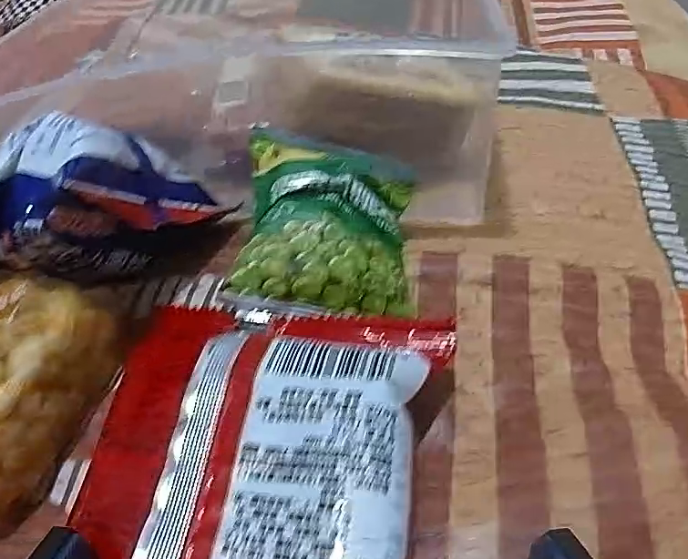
Input: How far away does point 128,212 sit from the point where this was shot?
1) 30.9 cm
2) 43.8 cm
3) 15.4 cm
4) 21.8 cm
Output: 3)
Input: What distance is point 306,112 from the camera at?
1) 63.1 cm
2) 41.8 cm
3) 27.7 cm
4) 18.3 cm
Output: 4)
Input: Which of the two, point 504,490 or point 268,554, is further from the camera?
1) point 504,490
2) point 268,554
Output: 1)
Input: Let me check the distance from point 116,83 to point 268,554.
1) 23.9 cm
2) 35.9 cm
3) 16.0 cm
4) 53.7 cm
Output: 3)
Input: How far away from the viewer does point 127,32 sit?
1) 21.6 cm
2) 31.9 cm
Output: 2)
